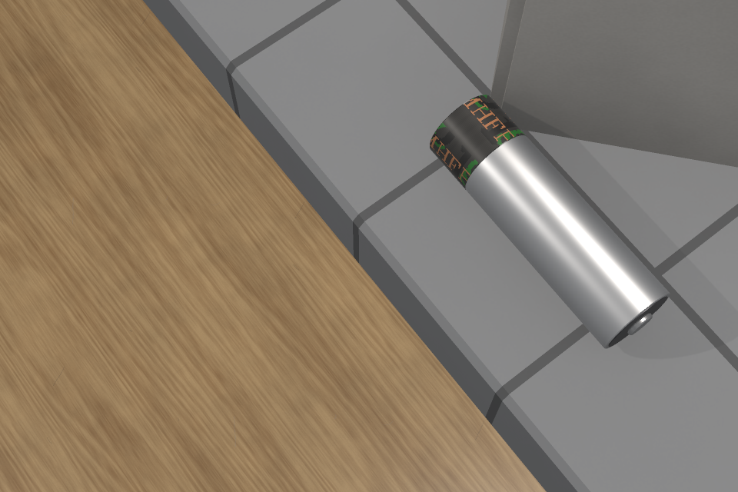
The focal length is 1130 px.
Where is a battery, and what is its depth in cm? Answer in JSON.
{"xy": [548, 221], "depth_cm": 27.9}
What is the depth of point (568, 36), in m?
0.27
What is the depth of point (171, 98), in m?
1.13
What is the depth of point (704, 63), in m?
0.27
